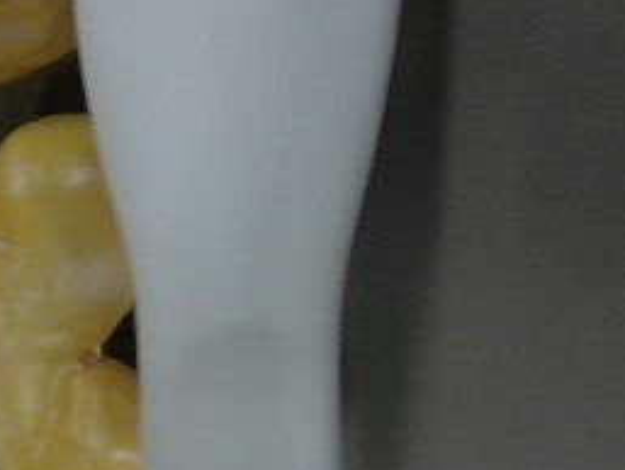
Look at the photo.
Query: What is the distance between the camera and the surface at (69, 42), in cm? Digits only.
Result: 19.7
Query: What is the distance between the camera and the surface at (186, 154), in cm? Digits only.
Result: 12.2
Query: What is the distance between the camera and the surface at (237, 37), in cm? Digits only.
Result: 12.0
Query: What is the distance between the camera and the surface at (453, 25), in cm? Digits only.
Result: 19.7
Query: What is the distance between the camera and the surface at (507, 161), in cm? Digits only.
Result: 19.8
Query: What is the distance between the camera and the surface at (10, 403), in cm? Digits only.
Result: 22.3
